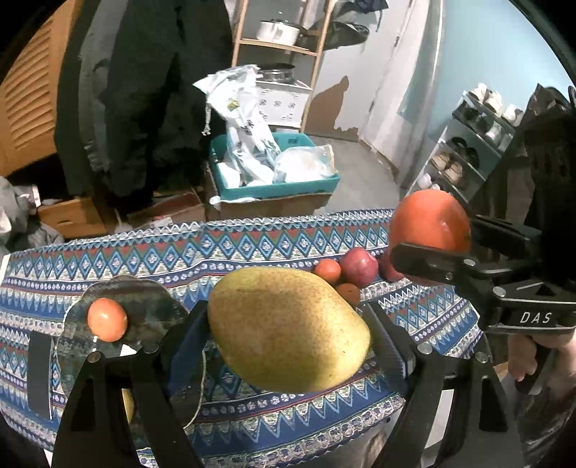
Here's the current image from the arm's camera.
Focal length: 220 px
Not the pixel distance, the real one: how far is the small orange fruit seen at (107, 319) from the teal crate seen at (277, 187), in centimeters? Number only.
46.2
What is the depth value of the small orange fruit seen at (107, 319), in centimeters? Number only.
21.0
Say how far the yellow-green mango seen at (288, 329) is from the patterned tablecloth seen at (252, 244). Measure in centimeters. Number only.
30.5
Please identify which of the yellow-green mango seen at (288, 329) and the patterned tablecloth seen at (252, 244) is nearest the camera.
yellow-green mango
